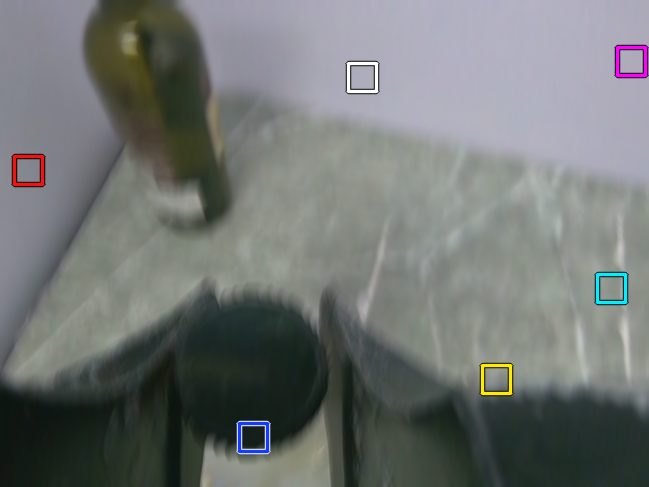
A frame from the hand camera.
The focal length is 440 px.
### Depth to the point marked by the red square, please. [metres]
0.349 m

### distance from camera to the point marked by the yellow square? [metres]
0.371 m

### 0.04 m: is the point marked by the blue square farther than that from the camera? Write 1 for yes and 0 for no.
1

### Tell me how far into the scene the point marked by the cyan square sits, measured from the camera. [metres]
0.417 m

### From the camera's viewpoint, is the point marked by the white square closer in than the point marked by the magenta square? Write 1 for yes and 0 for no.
0

